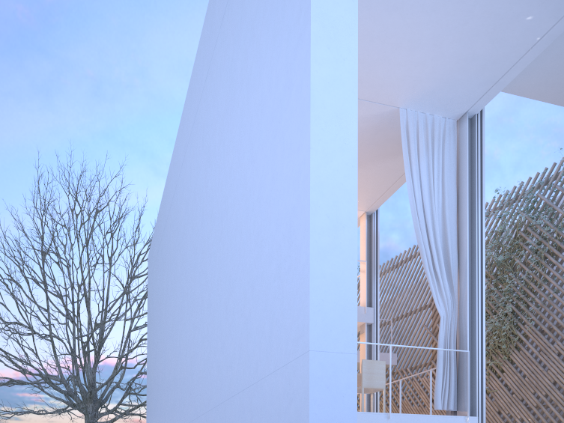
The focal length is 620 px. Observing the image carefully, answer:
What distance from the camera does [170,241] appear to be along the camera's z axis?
7087 mm

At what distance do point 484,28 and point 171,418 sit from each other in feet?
13.8

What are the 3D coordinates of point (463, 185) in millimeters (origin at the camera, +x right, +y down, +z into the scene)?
(1400, -188, 5190)

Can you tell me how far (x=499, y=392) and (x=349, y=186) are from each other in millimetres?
4988

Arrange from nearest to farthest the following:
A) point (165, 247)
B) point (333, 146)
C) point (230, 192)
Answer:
point (333, 146)
point (230, 192)
point (165, 247)

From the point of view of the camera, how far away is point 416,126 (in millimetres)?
5334

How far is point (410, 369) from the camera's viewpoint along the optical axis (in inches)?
327

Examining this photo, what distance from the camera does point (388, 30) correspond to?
15.1 ft

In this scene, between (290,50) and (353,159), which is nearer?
(353,159)

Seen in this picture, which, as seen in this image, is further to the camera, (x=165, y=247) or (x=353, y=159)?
(x=165, y=247)

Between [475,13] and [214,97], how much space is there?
5.64 ft

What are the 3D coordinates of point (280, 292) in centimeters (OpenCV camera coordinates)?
(-1, 32, 272)

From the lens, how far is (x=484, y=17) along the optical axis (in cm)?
449

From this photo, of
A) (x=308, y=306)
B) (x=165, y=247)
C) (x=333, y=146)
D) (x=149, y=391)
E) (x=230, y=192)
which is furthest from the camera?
(x=149, y=391)

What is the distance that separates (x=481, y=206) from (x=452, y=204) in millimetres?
227

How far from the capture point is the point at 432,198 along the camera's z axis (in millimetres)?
5113

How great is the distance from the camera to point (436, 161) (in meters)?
5.29

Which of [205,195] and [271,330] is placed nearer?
[271,330]

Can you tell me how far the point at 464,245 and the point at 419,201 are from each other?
1.56ft

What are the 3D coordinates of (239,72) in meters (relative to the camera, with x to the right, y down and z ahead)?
(-0.24, -0.71, 4.05)

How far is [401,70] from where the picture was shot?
4946 mm

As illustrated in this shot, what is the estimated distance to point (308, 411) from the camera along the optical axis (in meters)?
2.17

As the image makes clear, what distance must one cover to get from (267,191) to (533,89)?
3.22 meters
